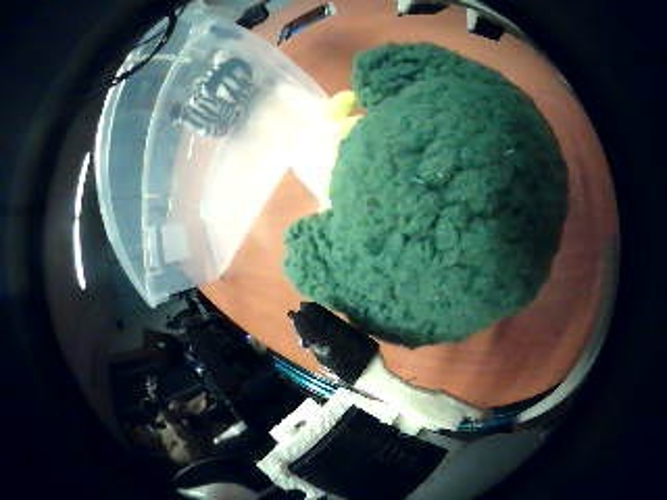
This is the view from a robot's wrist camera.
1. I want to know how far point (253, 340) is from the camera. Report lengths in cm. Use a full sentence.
The estimated depth of point (253, 340) from the camera is 108.1 cm.
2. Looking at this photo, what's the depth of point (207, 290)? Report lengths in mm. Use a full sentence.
Relative to the camera, point (207, 290) sits at a depth of 432 mm.
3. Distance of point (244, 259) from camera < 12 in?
Yes.
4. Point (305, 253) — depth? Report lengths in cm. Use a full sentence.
Point (305, 253) has a depth from the camera of 5.7 cm.
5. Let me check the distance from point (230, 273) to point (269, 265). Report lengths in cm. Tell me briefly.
Straight-line distance, point (230, 273) to point (269, 265): 15.1 cm.
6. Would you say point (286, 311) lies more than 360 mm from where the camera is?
No.
